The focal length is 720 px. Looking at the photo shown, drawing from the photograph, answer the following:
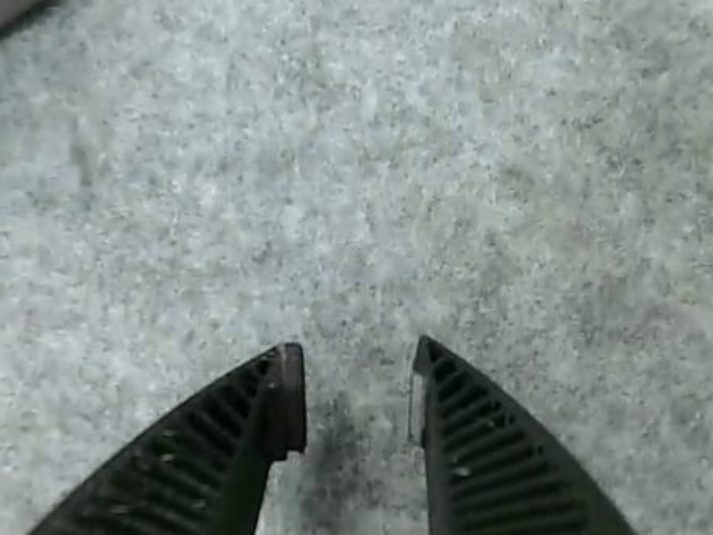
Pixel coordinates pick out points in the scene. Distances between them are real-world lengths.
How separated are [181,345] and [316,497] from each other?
0.039m

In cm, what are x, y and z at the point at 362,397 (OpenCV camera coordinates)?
(0.1, 2.5, 13.9)

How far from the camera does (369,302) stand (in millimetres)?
141

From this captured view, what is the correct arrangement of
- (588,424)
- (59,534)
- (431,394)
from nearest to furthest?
(59,534) < (431,394) < (588,424)

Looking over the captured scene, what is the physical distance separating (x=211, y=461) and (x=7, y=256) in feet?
0.232

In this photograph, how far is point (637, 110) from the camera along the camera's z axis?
147mm

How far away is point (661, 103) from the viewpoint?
0.483 feet

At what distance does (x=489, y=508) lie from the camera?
90 mm

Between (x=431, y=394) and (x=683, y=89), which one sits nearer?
(x=431, y=394)

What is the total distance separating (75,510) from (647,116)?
125mm

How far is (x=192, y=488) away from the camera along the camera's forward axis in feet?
0.305

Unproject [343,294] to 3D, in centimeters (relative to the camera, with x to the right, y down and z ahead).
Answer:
(-0.3, 0.5, 14.1)

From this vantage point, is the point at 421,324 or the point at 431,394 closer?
the point at 431,394

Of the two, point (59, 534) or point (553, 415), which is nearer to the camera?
point (59, 534)

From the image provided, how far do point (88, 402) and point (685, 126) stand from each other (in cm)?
12.9

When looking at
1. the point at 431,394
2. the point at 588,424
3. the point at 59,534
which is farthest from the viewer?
the point at 588,424

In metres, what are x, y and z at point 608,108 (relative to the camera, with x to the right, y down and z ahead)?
(0.051, -0.032, 0.147)

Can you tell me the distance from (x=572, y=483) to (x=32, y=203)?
112mm

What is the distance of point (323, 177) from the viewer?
0.144 metres

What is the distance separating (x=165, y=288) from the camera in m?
0.141

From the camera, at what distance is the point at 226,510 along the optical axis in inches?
3.70

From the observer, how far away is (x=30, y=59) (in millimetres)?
147

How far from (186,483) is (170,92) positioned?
0.276 feet
